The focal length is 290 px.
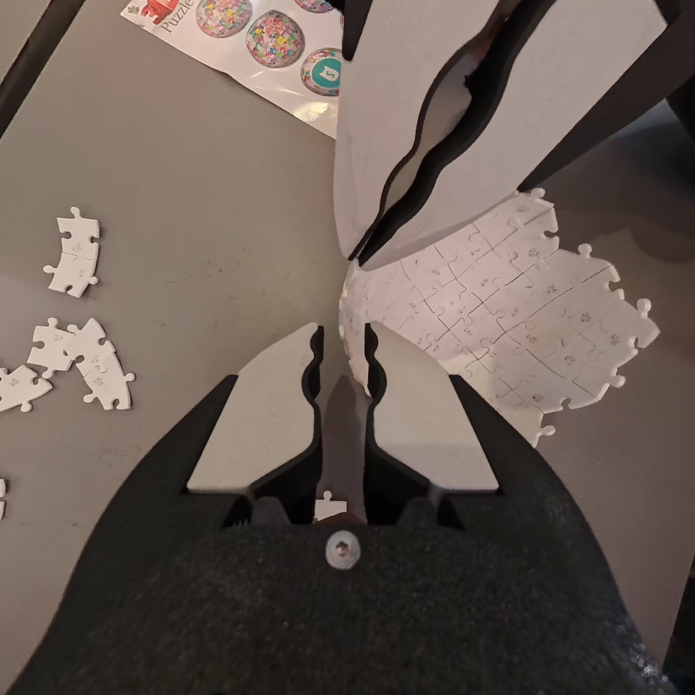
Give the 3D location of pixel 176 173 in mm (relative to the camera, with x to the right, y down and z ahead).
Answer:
(-130, -132, 221)

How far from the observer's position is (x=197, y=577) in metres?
0.05

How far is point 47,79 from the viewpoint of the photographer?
0.746ft

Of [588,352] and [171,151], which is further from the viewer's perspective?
[171,151]

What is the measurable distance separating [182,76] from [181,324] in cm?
19.7

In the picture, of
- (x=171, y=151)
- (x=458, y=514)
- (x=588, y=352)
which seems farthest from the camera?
(x=171, y=151)

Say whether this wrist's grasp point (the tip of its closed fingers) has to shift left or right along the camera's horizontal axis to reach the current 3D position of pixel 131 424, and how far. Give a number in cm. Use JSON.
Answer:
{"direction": "left", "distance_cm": 14.8}

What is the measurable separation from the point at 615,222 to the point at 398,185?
6.54 inches

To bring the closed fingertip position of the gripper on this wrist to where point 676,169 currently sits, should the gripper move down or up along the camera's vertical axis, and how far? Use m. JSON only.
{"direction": "up", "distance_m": 0.127}

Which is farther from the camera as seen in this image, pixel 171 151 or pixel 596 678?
pixel 171 151

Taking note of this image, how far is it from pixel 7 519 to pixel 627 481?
420 mm

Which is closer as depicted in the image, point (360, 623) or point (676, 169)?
point (360, 623)

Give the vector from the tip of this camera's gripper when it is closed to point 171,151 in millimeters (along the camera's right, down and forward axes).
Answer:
(-133, -140, 80)

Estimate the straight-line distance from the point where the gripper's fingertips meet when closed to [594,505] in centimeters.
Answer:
21.4

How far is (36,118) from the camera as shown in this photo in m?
0.22

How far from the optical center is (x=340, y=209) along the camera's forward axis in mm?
103

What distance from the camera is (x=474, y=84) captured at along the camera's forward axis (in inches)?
3.58

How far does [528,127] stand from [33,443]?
316 millimetres

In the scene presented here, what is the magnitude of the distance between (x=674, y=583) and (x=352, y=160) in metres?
0.32

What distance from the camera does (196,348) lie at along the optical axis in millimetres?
208

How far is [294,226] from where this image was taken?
218 mm

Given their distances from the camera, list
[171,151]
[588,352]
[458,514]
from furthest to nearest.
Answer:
[171,151], [588,352], [458,514]

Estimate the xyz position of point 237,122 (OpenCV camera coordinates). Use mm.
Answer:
(-85, -175, 226)

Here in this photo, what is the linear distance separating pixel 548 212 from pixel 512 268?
0.04 m

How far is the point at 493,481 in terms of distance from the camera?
0.06 meters

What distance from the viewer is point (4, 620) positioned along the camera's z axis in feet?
0.62

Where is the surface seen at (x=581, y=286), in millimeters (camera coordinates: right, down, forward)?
(119, -31, 148)
